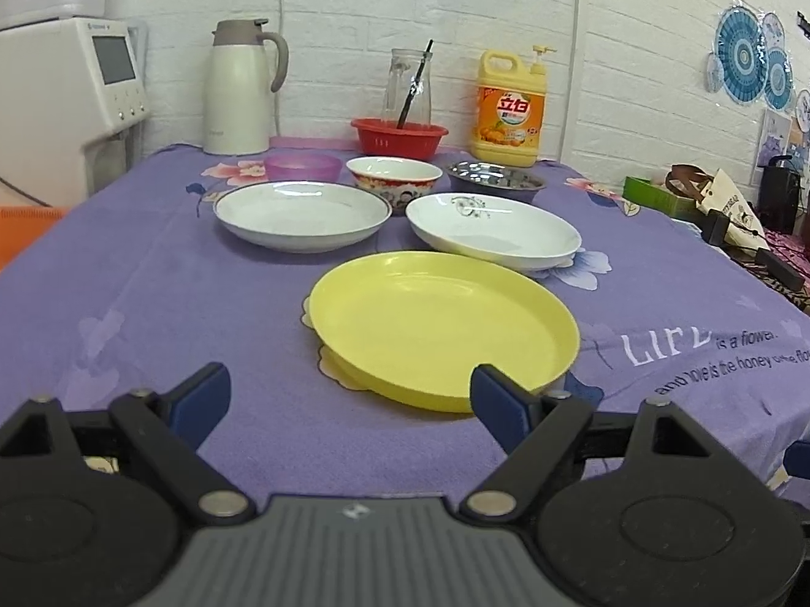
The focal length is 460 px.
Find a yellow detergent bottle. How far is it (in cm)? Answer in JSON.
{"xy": [511, 91], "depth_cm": 82.6}
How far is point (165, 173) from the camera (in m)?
0.642
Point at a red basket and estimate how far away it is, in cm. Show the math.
Pixel: (381, 138)
Edges: (358, 135), (439, 143)
Size in pixels = √((439 - 358)² + (143 - 135)²) = 81 px
Physical size ≈ 14.6 cm
Distance from the camera = focal length × physical size / size in pixels = 460 × 14.6 / 81 = 82.9 cm
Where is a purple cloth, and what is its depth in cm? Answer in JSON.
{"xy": [139, 290], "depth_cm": 32.2}
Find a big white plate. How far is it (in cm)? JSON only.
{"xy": [514, 235], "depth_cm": 47.1}
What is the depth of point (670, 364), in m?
0.266
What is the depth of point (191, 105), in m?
0.875
